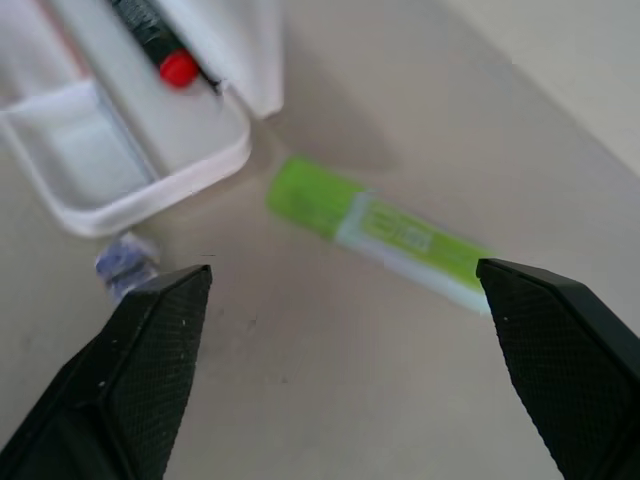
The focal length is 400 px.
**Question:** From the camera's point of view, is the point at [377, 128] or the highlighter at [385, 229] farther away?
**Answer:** I think the point at [377, 128].

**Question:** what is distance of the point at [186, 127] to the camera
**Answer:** Roughly 17.0 cm.

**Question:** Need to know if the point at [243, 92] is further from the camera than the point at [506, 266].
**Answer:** Yes.

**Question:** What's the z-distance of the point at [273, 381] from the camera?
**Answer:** It's roughly 13.3 cm from the lens.

